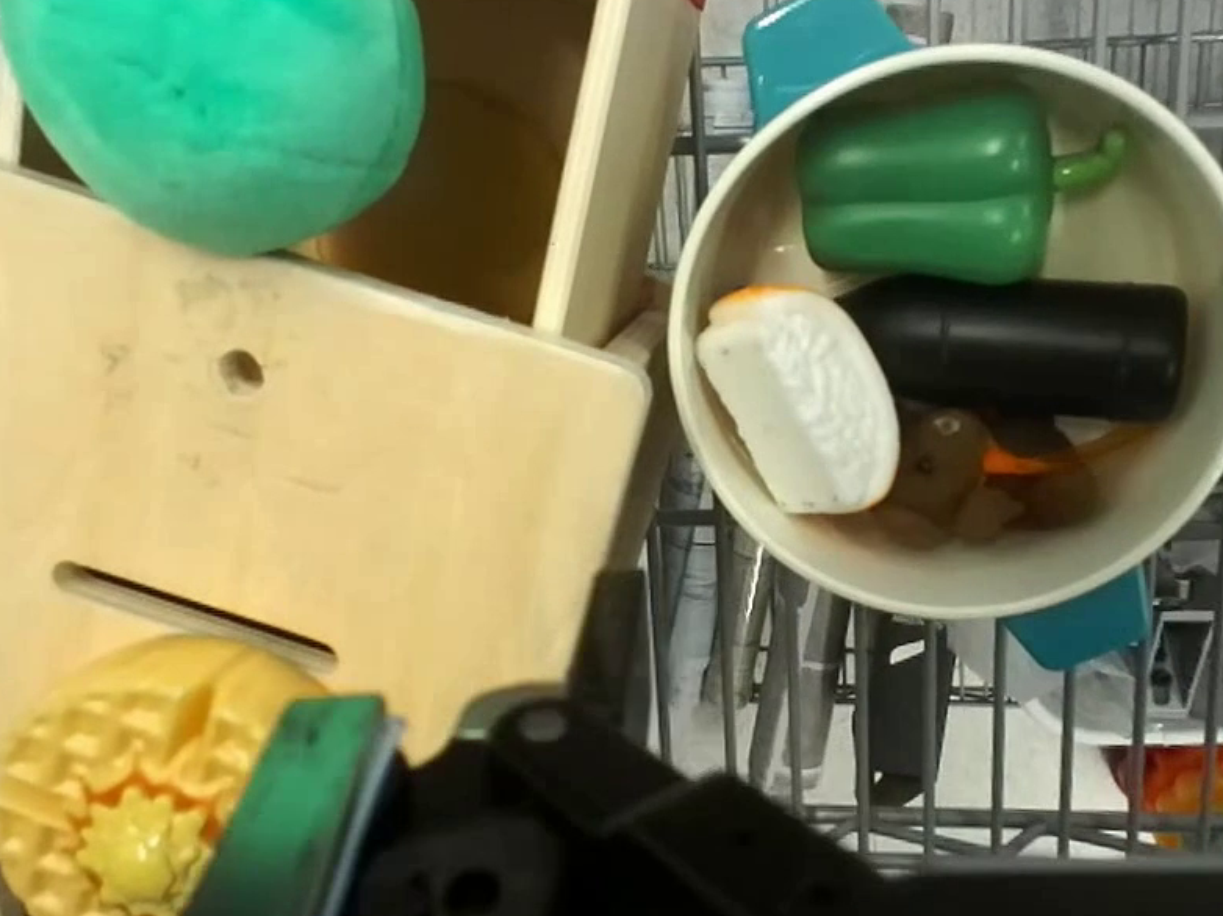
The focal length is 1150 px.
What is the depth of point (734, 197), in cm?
25.2
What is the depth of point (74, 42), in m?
0.167
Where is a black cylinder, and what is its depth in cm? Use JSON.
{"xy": [1039, 346], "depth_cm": 27.3}
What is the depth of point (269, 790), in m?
0.104
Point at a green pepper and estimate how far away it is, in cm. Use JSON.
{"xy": [926, 194], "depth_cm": 25.8}
